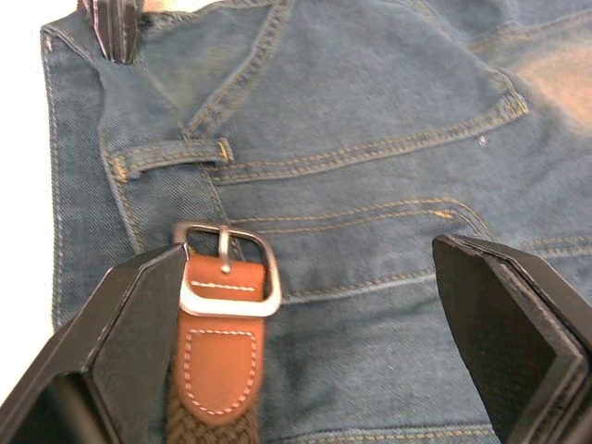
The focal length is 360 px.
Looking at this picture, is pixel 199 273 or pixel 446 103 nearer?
pixel 199 273

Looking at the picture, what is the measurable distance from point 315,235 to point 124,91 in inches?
4.75

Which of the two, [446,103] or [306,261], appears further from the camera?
[446,103]

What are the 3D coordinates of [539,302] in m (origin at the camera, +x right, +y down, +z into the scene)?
(0.043, 0.015, 0.064)

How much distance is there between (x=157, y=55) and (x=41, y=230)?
111 millimetres

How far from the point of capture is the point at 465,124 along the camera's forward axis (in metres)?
0.226

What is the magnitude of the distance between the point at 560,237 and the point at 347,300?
0.138 meters

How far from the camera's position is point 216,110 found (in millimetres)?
189

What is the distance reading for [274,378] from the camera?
14.0 centimetres

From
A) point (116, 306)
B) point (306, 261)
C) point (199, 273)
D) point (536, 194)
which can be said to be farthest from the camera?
point (536, 194)

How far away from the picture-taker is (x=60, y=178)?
160 millimetres

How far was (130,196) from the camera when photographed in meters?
0.152

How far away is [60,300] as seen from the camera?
0.458ft

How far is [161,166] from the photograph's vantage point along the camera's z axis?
161 millimetres

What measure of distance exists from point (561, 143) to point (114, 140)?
0.268 m

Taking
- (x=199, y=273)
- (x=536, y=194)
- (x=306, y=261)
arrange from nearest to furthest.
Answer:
(x=199, y=273), (x=306, y=261), (x=536, y=194)

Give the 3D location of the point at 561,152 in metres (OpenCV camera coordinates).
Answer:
(0.172, -0.043, 0.234)

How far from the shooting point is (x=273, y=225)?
170 mm

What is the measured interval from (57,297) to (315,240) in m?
0.110

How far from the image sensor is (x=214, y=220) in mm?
162

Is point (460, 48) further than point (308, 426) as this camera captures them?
Yes

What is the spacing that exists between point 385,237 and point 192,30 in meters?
0.163

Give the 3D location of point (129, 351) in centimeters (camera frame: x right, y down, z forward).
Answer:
(-3.1, 2.5, 6.6)
